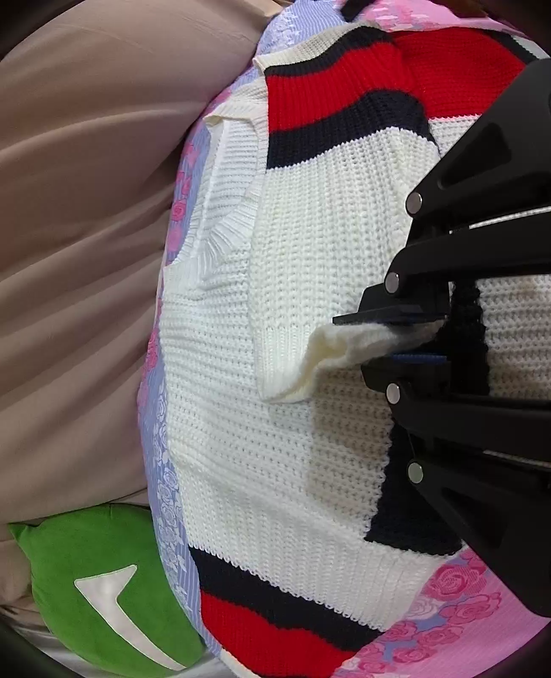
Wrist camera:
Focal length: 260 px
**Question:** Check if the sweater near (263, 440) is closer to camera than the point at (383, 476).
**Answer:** no

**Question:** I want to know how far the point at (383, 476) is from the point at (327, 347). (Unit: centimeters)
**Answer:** 6.0

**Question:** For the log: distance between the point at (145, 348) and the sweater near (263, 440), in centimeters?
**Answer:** 22.7

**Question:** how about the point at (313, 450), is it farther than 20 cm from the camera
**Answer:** no

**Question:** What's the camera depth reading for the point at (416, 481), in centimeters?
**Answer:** 6.3

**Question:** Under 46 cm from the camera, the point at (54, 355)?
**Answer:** yes

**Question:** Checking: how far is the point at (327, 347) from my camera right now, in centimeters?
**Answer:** 10.4

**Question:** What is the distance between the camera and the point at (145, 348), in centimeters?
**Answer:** 28.8

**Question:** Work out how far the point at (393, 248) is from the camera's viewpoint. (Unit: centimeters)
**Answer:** 9.9

